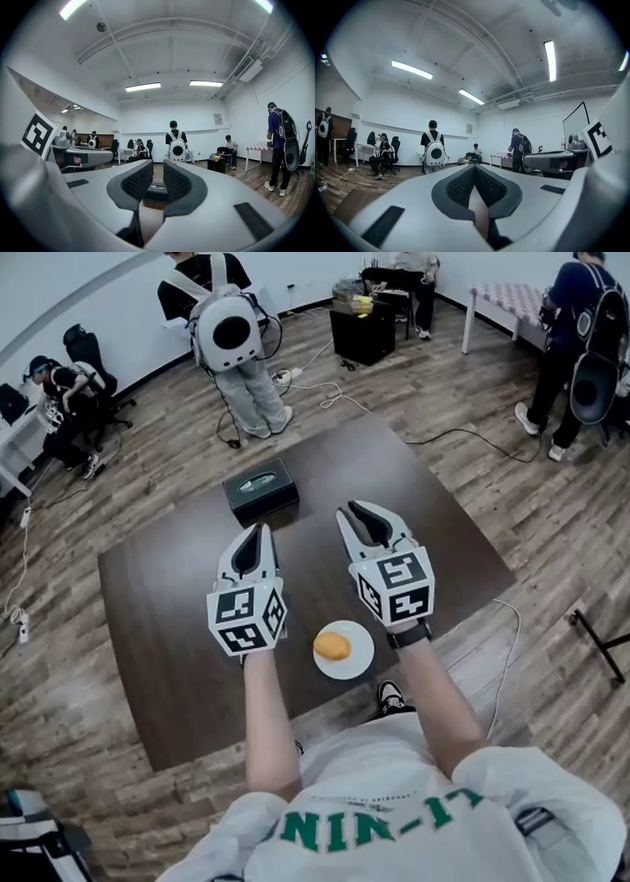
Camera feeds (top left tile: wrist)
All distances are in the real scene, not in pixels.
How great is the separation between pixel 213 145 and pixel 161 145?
8.984 feet

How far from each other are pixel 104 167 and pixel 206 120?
5484 millimetres

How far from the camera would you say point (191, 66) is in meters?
2.244

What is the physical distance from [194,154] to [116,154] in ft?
13.464

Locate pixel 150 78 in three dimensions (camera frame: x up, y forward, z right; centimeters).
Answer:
(191.0, 296.2, -29.3)

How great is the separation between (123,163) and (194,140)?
12.809 ft

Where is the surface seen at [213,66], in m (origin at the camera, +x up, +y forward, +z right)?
(2.161, 2.020, 2.146)

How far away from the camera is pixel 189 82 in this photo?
3.007 meters

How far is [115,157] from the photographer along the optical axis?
3.780 meters

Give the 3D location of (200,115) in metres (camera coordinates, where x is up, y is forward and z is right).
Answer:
(0.408, 3.594, 2.296)

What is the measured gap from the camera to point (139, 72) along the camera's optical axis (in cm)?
262.5

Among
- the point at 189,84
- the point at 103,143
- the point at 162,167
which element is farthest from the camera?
the point at 103,143

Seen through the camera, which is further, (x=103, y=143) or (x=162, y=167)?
(x=103, y=143)

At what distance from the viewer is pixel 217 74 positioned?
2304 mm

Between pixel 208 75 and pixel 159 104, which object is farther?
pixel 159 104

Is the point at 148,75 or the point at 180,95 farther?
the point at 180,95

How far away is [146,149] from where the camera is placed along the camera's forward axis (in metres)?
3.128

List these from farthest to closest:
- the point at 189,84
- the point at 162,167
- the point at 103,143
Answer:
1. the point at 103,143
2. the point at 162,167
3. the point at 189,84

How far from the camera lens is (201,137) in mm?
3461

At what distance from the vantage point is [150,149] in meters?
3.285

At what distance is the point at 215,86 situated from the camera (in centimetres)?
288.8

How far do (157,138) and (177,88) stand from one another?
109.17 inches

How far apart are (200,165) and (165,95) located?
3.748 metres
